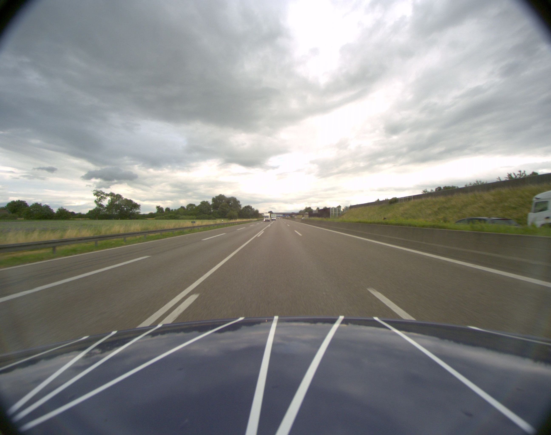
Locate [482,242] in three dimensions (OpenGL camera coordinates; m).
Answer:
(6.32, -0.70, -5.95)

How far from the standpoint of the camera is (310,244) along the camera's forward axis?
11.2 m

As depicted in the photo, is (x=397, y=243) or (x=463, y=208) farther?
(x=463, y=208)

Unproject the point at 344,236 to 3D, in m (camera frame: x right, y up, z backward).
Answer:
(5.36, -1.30, -15.33)

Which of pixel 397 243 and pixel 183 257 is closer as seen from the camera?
pixel 183 257

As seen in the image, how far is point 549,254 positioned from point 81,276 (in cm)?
1246

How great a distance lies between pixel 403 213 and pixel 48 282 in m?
59.2

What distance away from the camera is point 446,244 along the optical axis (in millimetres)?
7148

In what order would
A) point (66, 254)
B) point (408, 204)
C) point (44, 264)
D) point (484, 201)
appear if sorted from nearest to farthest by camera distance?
point (44, 264), point (66, 254), point (484, 201), point (408, 204)

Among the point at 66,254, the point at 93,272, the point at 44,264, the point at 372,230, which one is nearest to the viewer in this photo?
the point at 93,272

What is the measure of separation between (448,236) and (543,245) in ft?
8.39

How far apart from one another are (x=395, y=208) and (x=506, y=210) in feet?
99.8

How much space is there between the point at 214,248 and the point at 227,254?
2.51m

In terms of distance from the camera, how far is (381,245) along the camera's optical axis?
1043 cm

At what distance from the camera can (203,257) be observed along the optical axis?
27.6 ft

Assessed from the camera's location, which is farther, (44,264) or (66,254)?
(66,254)

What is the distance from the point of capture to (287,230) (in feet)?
74.2

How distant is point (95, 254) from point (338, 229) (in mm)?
18611

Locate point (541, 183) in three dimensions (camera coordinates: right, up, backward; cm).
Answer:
(3864, 532, -2816)

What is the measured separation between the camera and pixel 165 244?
12878 millimetres

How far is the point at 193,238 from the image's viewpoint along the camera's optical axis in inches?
658

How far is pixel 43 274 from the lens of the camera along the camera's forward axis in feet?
20.4

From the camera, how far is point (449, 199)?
135 ft
